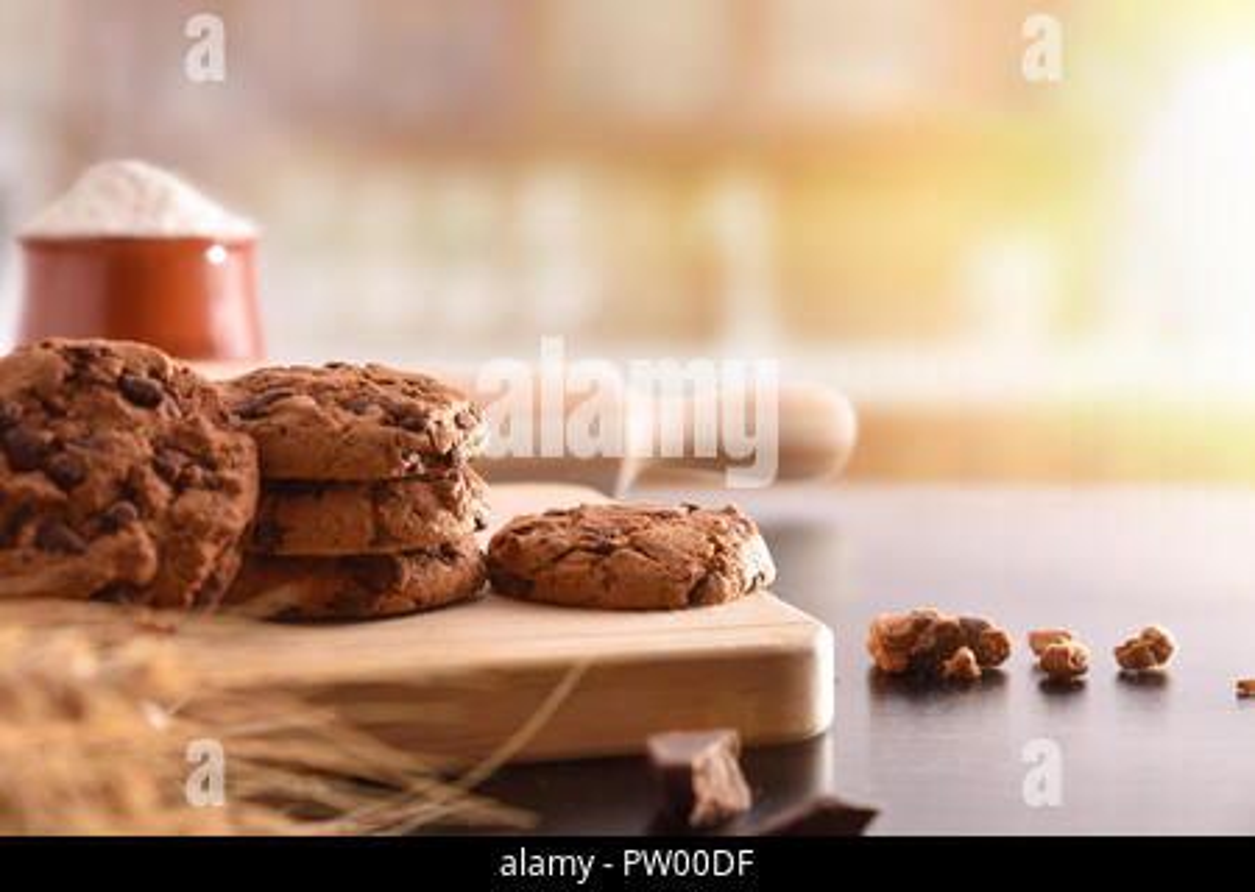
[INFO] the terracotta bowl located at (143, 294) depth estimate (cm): 68.1
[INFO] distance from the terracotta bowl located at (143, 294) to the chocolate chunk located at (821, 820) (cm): 32.2
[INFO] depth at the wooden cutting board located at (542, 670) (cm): 49.5
